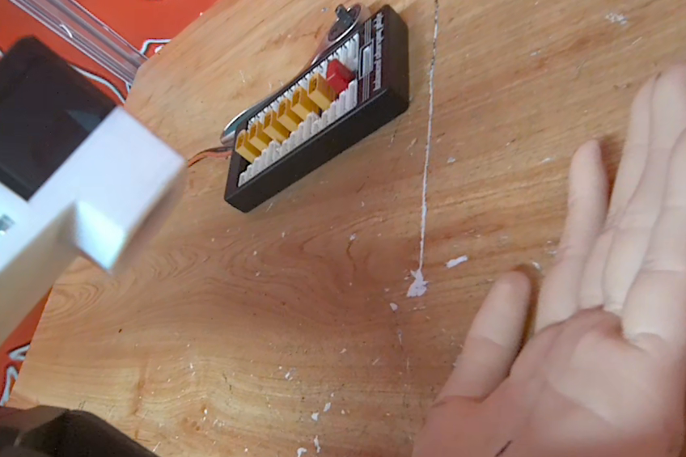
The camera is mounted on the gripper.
(1) Tell me the actual length of the black connector board at [346, 96].
A: 11.5 in B: 1.5 in C: 2.9 in D: 5.8 in
Solution: D: 5.8 in
